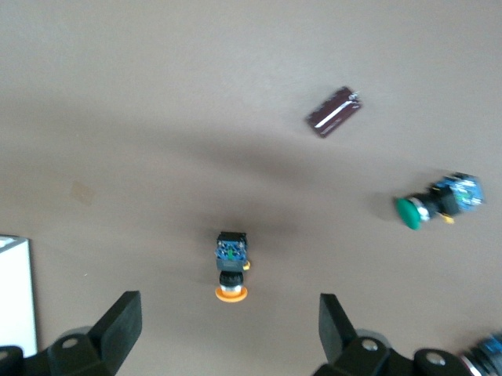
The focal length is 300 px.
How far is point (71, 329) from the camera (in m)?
0.434
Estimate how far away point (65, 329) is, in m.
0.435
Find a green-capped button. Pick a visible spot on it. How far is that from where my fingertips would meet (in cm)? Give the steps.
Where the fingertips would meet: at (232, 299), depth ≈ 16.4 cm
Green-capped button: at (431, 205), depth ≈ 32.3 cm
Forward = object depth − fingertip depth = 32.3 − 16.4 = 15.9 cm
Right of the fingertips ≈ 20.2 cm
Down from the fingertips ≈ -4.2 cm
Distance = √(forward² + right² + down²) = √(15.9² + 20.2² + (-4.2)²) = 26.0 cm
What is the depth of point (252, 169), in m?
0.355
